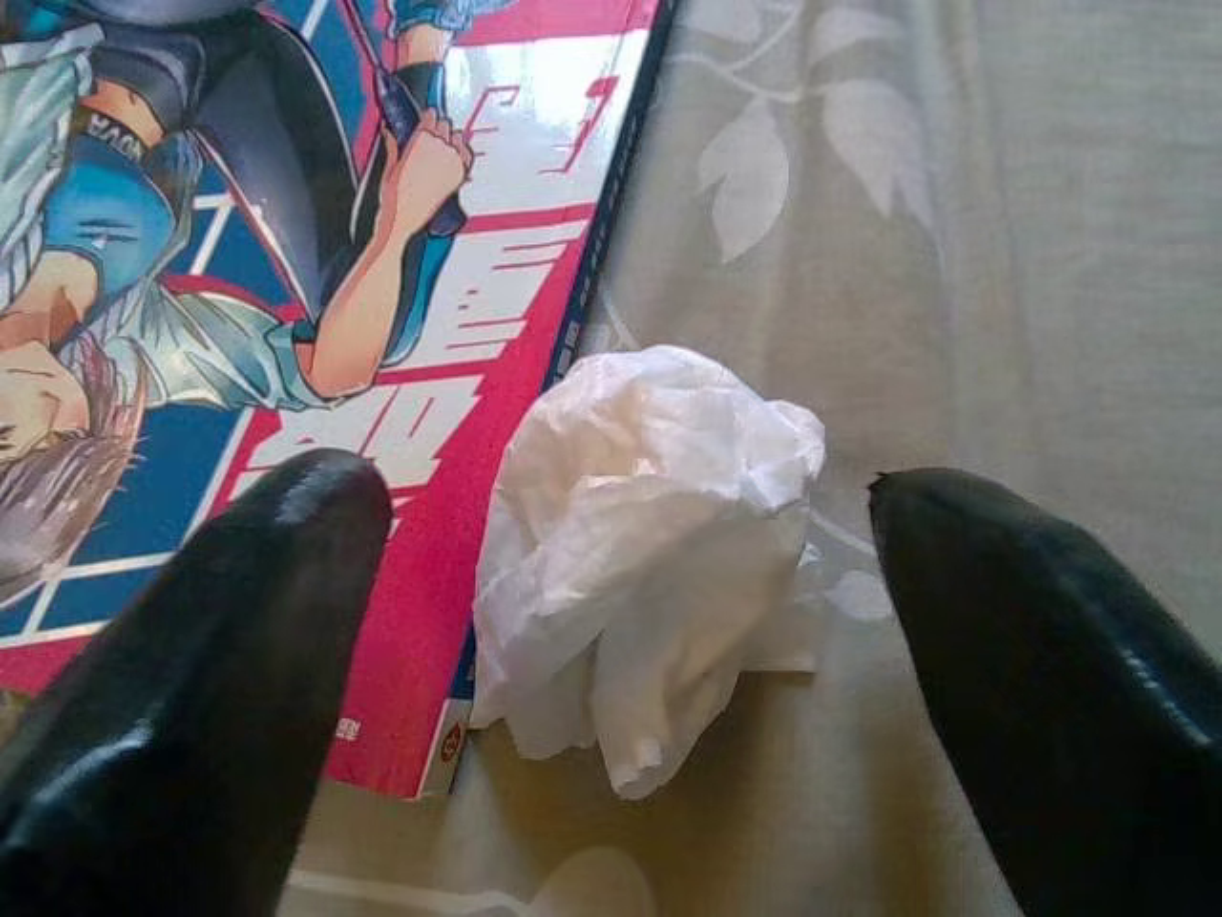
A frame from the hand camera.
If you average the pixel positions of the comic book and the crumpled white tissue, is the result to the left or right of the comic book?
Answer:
Right.
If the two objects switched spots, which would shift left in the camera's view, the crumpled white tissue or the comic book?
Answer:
The crumpled white tissue.
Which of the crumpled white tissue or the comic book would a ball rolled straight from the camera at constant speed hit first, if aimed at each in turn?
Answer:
The crumpled white tissue.
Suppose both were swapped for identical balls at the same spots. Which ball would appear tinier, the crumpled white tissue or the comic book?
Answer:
The comic book.
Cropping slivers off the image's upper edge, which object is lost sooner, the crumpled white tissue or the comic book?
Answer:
The comic book.
